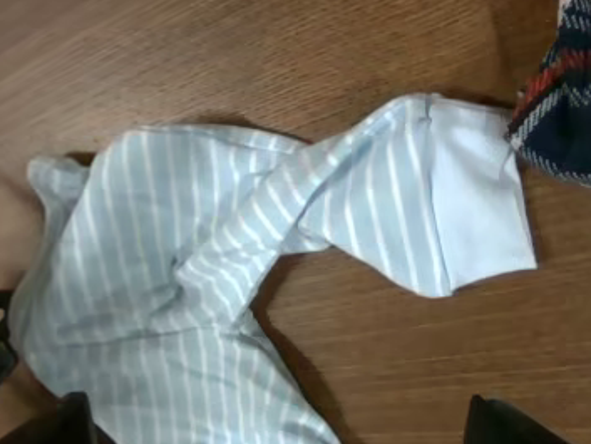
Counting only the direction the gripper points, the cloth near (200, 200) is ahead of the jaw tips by six inches.
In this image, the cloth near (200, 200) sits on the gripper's left.
